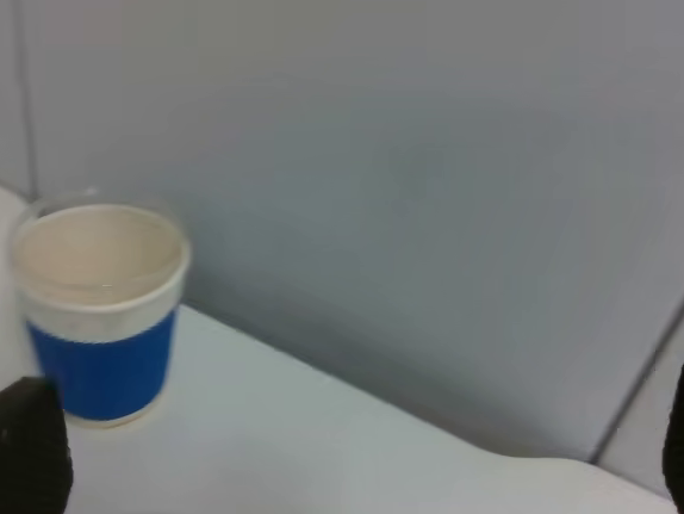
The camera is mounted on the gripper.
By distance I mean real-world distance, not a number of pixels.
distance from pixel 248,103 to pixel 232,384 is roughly 14.8 cm
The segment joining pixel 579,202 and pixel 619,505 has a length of 15.6 cm.
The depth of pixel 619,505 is 35.0 cm.
